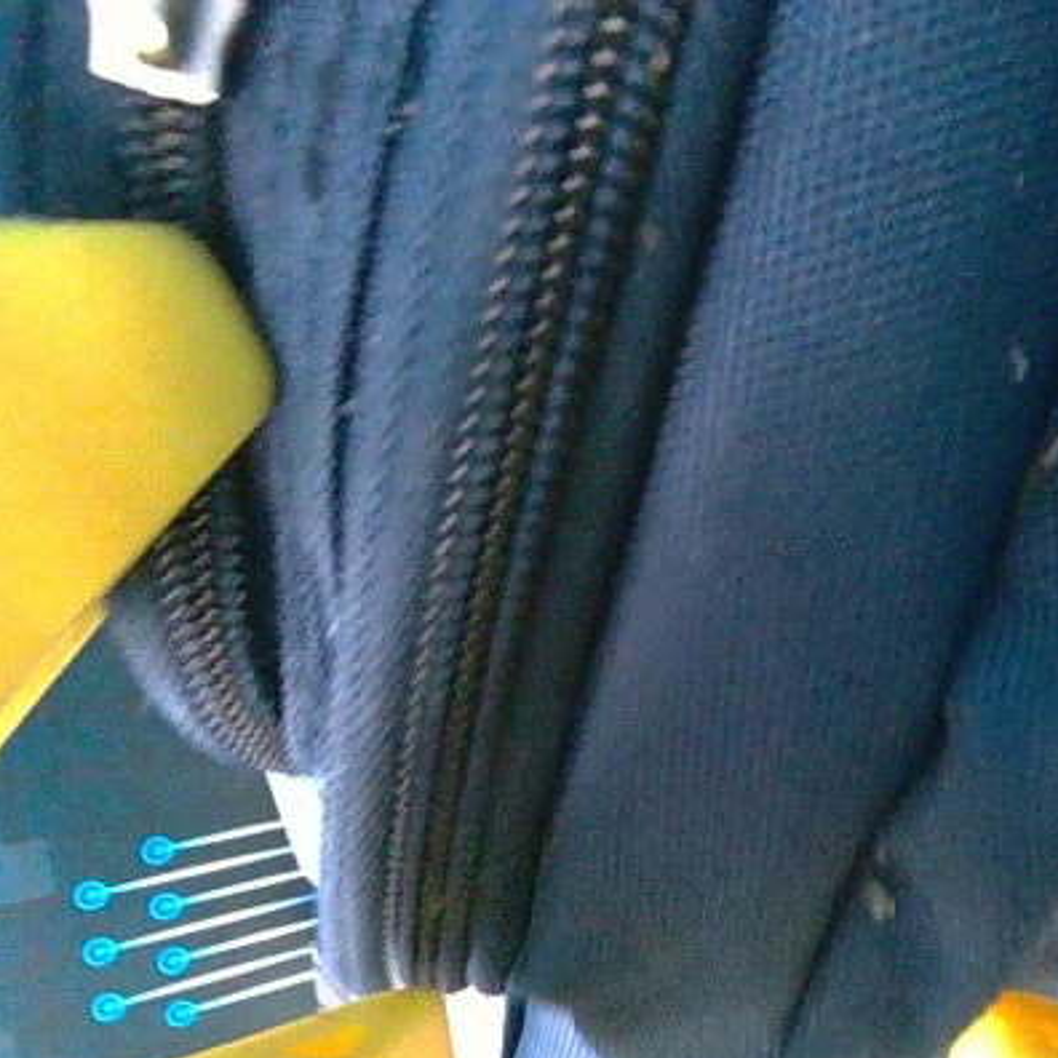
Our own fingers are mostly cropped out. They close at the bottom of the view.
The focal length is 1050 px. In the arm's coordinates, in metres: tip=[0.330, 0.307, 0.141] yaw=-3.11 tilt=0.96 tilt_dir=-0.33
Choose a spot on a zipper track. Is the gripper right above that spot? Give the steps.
Zipper track: pixel (602, 86)
Spot straight below the gripper: (739, 1025)
Offset right in the picture: about 0.010 m, after correcting for the viewing angle (in raw pixels, the point is left of the landing spot)
Offset up in the picture: about 0.074 m
Picture right, in the arm's axes = (cos(yaw), sin(yaw)) = (cos(-3.11), sin(-3.11)) = (-1.000, -0.032)
Picture up, in the arm's axes = (-sin(yaw), cos(yaw)) = (0.032, -1.000)
Move = offset right * picture right + offset up * picture up = 0.010 * (-1.000, -0.032) + 0.074 * (0.032, -1.000) = (-0.008, -0.074) m
New position = tip + move = (0.330, 0.307) + (-0.008, -0.074) = (0.322, 0.233) m
Distance to move = sqrt((-0.008)^2 + (-0.074)^2) = 0.074 m
Lined up (within 0.02 m)? 0.074 >= 0.02, so no
